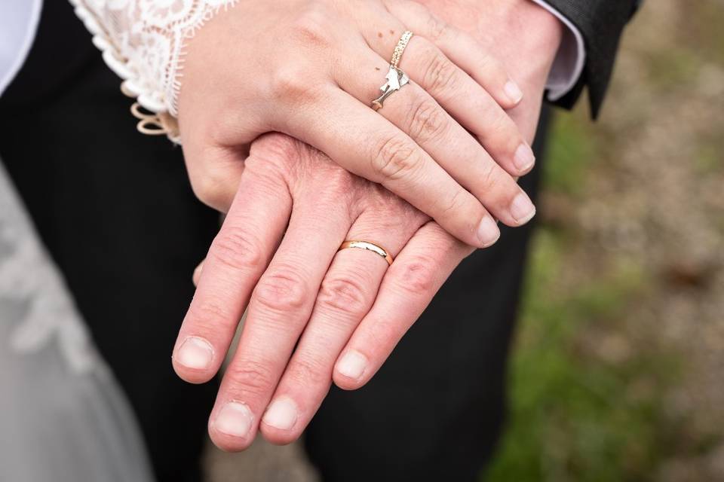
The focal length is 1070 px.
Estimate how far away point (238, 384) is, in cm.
41.2
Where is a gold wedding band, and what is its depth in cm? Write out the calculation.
Location: (368, 248)
Edges: (342, 242), (391, 257)
Size in pixels = sqrt((391 - 342)**2 + (257 - 242)**2) = 51 px
True size ~ 2.1 cm
Depth = focal length * true size / size in pixels = 1070 * 2.1 / 51 = 44.1 cm
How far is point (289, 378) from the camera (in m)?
0.42
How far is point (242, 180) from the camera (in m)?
0.45
